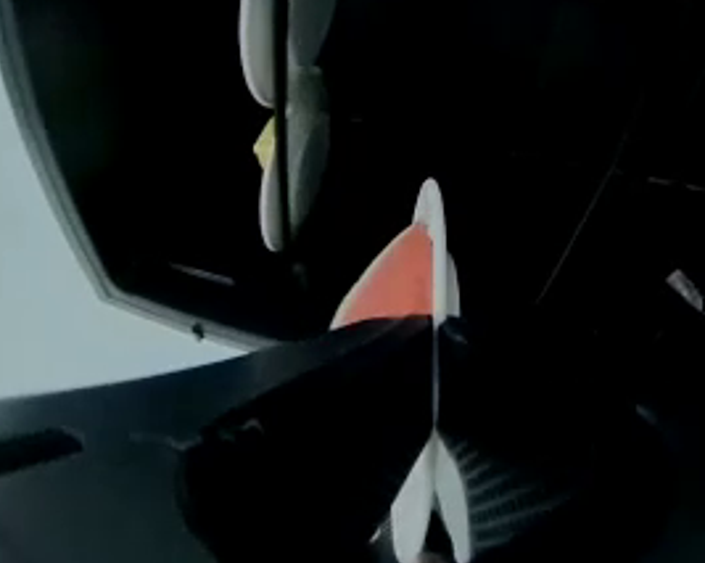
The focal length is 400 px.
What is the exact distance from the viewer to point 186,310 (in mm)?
339

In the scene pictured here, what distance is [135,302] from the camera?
0.34m

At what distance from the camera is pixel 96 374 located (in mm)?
708

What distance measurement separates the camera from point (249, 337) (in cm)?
33.6

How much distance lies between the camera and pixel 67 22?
7.40 inches

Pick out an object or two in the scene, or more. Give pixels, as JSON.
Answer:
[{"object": "plate", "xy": [429, 233]}]

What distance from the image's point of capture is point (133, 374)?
2.326ft

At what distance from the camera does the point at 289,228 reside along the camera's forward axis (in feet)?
1.07
